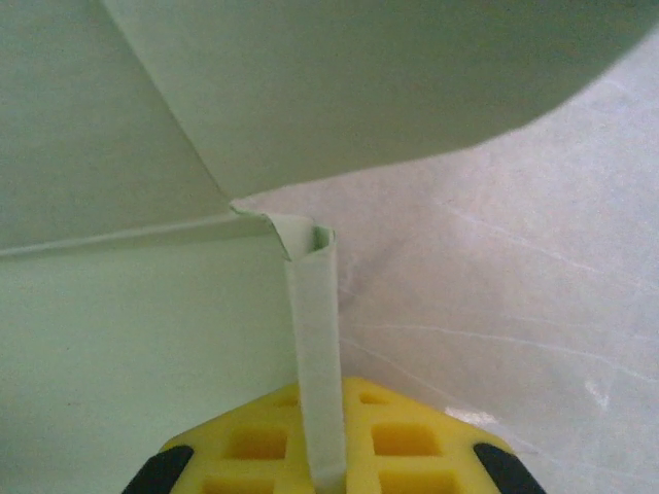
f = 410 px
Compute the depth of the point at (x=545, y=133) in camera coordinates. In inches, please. 3.1
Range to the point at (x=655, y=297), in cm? 8.3
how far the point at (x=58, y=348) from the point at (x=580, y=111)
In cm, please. 12.7
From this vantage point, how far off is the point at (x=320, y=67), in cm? 8.5
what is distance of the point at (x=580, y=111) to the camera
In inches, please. 3.1
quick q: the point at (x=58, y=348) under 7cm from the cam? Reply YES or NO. NO.
